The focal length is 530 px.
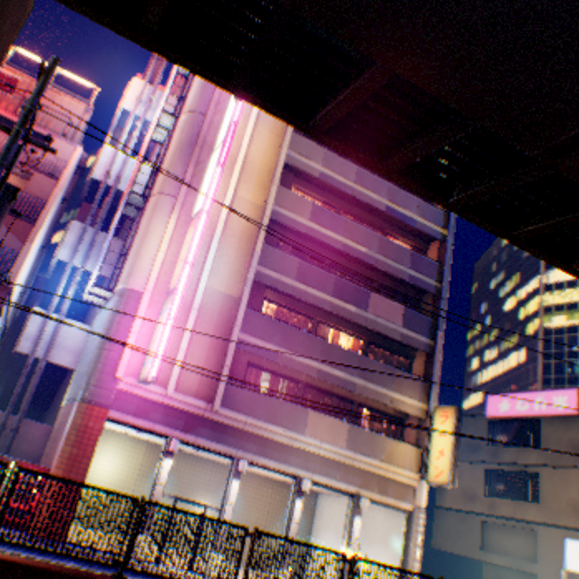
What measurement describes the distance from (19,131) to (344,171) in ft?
62.7

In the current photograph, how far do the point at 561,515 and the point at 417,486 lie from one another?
10.2 m

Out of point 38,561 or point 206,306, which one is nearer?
point 38,561

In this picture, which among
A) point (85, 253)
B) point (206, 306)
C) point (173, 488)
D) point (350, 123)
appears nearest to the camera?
point (350, 123)

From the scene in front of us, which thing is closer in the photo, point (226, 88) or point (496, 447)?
point (226, 88)

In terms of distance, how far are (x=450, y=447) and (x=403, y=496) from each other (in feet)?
10.0

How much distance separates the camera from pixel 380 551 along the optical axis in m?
24.9

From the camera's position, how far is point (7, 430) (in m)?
21.2

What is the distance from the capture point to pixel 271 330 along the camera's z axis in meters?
22.7

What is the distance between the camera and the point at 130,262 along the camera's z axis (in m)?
20.9

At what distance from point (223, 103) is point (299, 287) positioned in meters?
9.37

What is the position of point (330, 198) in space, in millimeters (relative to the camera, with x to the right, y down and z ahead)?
(2056, -4789, 27882)

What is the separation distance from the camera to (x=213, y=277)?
2209 cm

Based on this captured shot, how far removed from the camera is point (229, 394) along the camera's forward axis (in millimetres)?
21073

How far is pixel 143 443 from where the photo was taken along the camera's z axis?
86.2ft

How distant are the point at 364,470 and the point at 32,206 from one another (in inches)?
704

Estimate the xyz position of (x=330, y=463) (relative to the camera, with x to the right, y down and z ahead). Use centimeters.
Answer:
(163, 726, 2284)

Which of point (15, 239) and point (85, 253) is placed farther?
point (85, 253)

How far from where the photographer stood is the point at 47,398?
2717cm

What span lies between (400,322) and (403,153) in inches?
665

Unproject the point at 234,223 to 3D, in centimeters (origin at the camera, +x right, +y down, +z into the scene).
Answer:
(-249, -296, 2324)

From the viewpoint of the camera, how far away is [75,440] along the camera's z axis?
18096 mm

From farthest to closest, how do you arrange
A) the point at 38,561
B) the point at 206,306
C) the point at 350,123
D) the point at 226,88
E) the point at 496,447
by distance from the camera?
the point at 496,447 > the point at 206,306 > the point at 350,123 > the point at 226,88 > the point at 38,561
